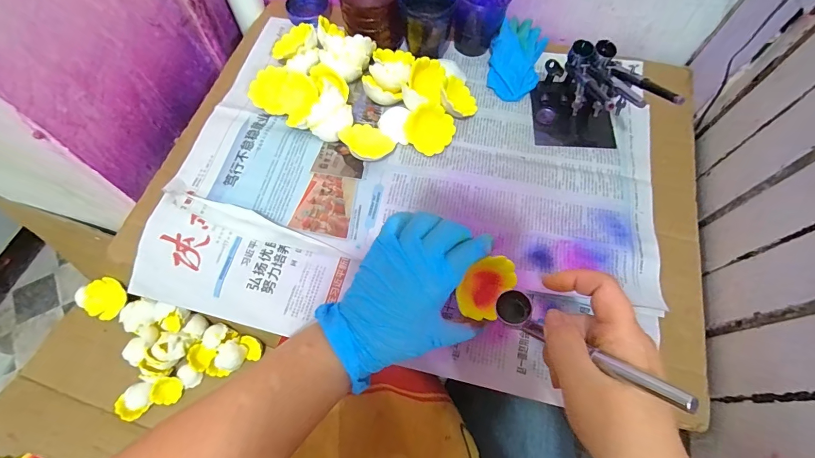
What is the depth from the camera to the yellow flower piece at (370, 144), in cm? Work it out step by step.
Edges: (345, 126), (385, 156)
Real span across the line of sight: about 6.0 cm
Apparent span = sqrt((385 - 345)^2 + (156 - 126)^2) = 50 px
Focal length: about 370 px
Distance = focal length * real span / apparent span = 370 * 6.0 / 50 = 44.4 cm
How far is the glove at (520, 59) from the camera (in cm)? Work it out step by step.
Edges: (526, 19), (506, 101)
Real span across the line of sight: about 11.6 cm
Apparent span = sqrt((526 - 506)^2 + (101 - 19)^2) = 84 px
Distance = focal length * real span / apparent span = 370 * 11.6 / 84 = 51.1 cm
